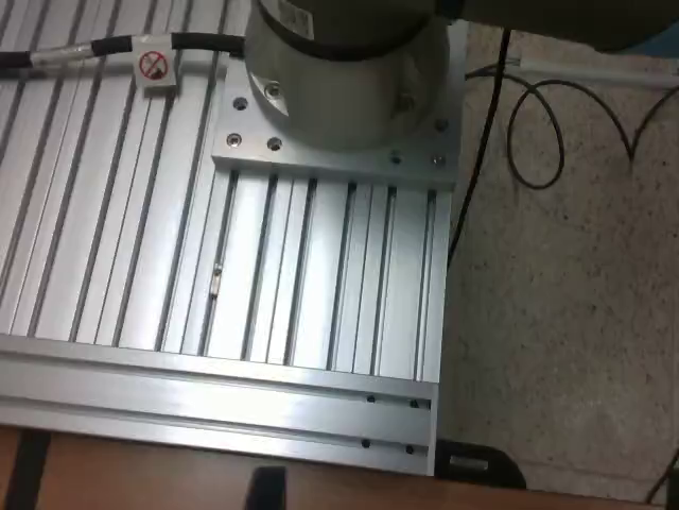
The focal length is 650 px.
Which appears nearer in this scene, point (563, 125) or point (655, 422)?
point (655, 422)

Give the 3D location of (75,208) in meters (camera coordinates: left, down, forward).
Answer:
(0.195, -0.036, 0.486)

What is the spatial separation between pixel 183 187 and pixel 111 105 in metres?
0.093

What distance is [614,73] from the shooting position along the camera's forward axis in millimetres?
1450

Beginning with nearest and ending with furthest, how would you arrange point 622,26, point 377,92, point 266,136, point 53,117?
point 622,26
point 377,92
point 266,136
point 53,117

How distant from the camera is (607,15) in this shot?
0.834 ft

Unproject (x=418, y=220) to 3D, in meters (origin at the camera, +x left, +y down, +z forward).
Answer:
(-0.059, -0.027, 0.480)

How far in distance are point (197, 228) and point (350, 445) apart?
0.621 feet

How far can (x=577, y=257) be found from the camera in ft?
4.301

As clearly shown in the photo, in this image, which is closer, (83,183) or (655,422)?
(83,183)

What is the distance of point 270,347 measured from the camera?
17.69 inches

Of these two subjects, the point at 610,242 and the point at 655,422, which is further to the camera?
the point at 610,242

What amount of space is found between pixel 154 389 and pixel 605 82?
1.319m

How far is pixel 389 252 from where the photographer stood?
47.4 centimetres

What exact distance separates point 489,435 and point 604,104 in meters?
0.749

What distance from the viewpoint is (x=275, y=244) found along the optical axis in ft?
1.556

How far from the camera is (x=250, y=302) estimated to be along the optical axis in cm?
46.0

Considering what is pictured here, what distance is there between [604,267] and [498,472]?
68.7 cm

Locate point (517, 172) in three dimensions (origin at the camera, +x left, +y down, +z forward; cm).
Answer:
(-37.6, -17.7, 136.9)

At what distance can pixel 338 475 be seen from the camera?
48.4 centimetres

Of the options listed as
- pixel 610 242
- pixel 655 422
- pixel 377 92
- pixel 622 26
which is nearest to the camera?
pixel 622 26

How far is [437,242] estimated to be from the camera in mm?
476

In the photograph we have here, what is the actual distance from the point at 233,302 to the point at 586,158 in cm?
112.6
